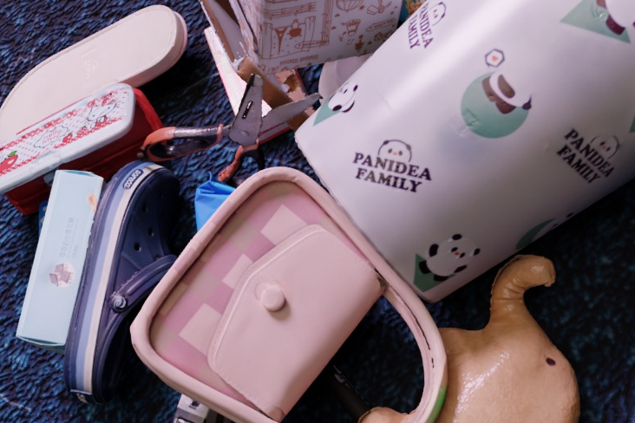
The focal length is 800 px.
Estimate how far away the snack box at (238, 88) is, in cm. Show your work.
Opposite edges: (203, 31), (284, 131)
Physical size parallel to the image plane: about 13.6 cm
Apparent size = sqrt((284 - 203)^2 + (131 - 31)^2) = 129 px
Distance = focal length * physical size / apparent size = 800 * 13.6 / 129 = 84.3 cm
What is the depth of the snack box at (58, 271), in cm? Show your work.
Opposite edges: (80, 170), (38, 346)
Physical size parallel to the image plane: about 18.0 cm
Apparent size = sqrt((80 - 38)^2 + (346 - 170)^2) = 181 px
Distance = focal length * physical size / apparent size = 800 * 18.0 / 181 = 79.6 cm
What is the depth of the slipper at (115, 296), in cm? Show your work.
Opposite edges: (152, 162), (98, 402)
Physical size parallel to the image plane: about 24.1 cm
Apparent size = sqrt((152 - 98)^2 + (402 - 162)^2) = 246 px
Distance = focal length * physical size / apparent size = 800 * 24.1 / 246 = 78.4 cm
